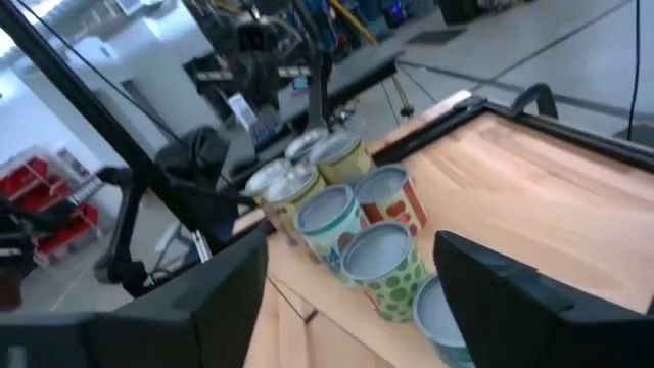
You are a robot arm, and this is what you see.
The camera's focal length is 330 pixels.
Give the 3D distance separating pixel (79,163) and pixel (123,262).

~412.9 cm

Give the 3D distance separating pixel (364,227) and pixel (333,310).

~8.8 cm

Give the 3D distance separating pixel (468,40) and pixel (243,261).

~474.0 cm

